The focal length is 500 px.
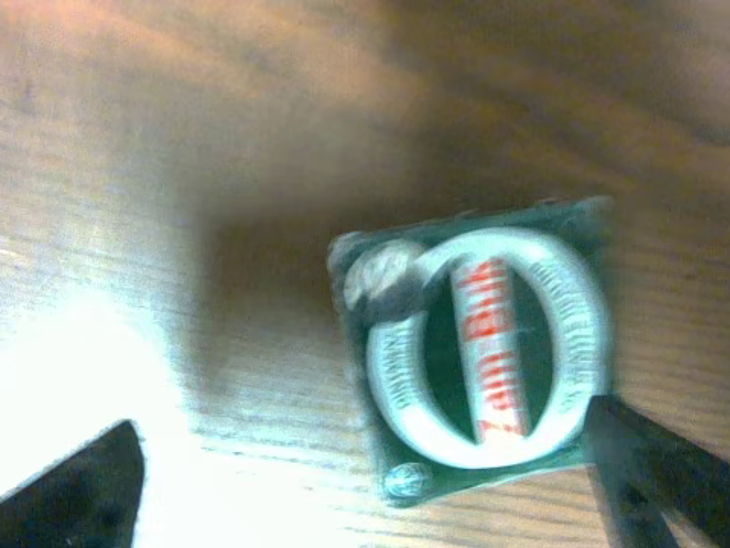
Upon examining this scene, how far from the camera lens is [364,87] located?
0.432ft

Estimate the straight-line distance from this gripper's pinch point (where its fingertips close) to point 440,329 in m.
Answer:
0.035

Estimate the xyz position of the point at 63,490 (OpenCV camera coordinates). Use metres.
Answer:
(-0.041, 0.029, 0.065)

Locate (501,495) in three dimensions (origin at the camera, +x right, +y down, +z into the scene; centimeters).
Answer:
(3.9, 6.4, 14.3)

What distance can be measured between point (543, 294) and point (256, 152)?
80 millimetres

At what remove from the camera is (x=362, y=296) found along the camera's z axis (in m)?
0.114

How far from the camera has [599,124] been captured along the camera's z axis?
14.2 cm

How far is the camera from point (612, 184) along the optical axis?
14.4 centimetres

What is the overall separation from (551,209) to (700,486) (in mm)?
68

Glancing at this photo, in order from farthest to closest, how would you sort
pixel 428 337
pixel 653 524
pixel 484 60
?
pixel 484 60 > pixel 428 337 > pixel 653 524

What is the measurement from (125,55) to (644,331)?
0.162m

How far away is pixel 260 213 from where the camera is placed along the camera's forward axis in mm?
129

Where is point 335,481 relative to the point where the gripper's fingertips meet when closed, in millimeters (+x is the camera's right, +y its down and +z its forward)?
(-6, 23, 41)

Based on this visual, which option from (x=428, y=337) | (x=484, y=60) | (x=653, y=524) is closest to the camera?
(x=653, y=524)

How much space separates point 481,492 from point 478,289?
0.066 meters

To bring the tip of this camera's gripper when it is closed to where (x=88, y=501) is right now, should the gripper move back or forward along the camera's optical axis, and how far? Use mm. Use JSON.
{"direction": "back", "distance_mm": 23}

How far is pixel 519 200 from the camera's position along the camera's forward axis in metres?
0.140

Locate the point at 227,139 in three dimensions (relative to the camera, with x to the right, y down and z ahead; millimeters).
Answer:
(-36, -35, 127)

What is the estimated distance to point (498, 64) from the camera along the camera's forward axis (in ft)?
0.449

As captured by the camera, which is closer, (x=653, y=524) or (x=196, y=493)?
(x=653, y=524)

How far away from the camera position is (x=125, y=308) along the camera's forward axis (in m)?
0.125

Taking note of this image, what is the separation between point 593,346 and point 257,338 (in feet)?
0.276

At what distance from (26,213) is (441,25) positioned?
4.68 inches

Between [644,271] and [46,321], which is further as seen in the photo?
[644,271]

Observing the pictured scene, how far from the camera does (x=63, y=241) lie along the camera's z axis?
0.401 ft

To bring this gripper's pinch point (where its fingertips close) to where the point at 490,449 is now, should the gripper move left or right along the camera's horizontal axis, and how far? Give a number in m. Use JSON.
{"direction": "right", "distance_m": 0.032}

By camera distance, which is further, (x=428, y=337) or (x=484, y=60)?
(x=484, y=60)
